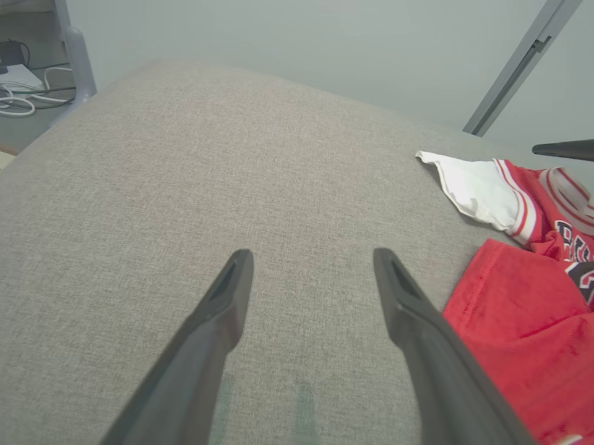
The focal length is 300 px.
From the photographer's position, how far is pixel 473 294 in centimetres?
21.9

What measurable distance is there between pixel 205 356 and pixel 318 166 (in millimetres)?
254

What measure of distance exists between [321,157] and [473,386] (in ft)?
0.91

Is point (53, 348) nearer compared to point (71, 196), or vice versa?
point (53, 348)

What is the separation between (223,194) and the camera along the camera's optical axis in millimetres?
255

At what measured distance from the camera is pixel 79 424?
0.490 feet

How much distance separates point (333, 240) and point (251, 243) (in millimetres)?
64

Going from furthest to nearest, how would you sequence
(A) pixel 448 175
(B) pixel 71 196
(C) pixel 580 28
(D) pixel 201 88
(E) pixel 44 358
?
1. (C) pixel 580 28
2. (D) pixel 201 88
3. (A) pixel 448 175
4. (B) pixel 71 196
5. (E) pixel 44 358

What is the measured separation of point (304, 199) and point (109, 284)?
6.09 inches

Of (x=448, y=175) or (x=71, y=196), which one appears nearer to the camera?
(x=71, y=196)

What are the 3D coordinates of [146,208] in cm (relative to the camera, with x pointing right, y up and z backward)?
(-11.1, 1.0, -23.5)

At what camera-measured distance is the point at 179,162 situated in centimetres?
27.5

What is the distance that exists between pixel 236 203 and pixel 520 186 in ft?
1.10

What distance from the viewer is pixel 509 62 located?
64.3 centimetres

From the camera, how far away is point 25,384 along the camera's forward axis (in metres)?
0.15

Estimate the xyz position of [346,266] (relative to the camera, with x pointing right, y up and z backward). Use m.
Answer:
(0.038, -0.034, -0.228)

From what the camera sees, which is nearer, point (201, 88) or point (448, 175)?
point (448, 175)

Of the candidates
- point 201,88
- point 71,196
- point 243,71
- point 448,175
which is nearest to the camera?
point 71,196

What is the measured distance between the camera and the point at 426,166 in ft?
1.13

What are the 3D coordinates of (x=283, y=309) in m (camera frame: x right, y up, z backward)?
(-0.009, -0.058, -0.200)

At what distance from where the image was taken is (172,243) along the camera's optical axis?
21.8 centimetres

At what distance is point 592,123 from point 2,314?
1.10 m

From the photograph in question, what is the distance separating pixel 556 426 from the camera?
16.6 centimetres
